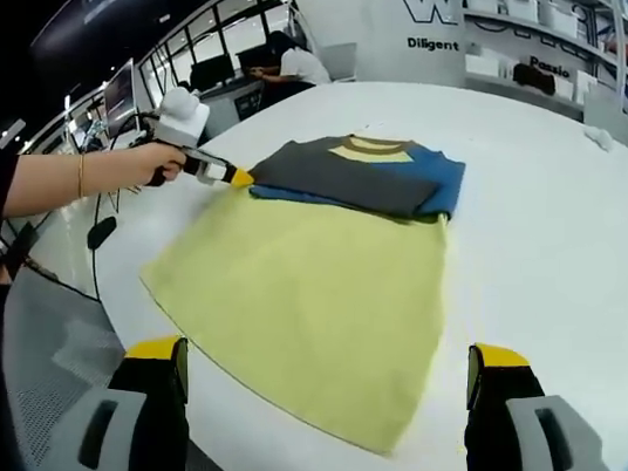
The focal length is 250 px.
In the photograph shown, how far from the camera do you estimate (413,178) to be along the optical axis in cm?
31.8

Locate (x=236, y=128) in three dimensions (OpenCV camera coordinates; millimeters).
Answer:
(-258, -352, 733)

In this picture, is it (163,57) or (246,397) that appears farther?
(163,57)

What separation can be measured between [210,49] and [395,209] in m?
4.94

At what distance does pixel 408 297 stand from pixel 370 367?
0.235ft

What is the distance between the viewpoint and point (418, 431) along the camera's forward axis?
121mm

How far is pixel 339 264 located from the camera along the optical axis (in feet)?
0.81

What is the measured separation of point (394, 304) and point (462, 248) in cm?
10.0

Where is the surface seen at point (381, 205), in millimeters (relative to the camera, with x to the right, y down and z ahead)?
(81, -36, 290)

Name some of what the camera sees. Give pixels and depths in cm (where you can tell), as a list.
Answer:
- white desk (565,279)
- seated person (289,62): 172.9 cm

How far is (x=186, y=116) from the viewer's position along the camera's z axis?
10.62 inches

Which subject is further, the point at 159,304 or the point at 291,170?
the point at 291,170

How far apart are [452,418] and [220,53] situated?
16.137ft

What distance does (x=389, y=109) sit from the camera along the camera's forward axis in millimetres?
584

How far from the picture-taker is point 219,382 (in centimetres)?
17.7

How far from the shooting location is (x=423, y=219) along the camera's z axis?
0.27 meters

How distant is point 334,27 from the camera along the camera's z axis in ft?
6.03

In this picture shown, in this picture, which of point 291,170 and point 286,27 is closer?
point 291,170
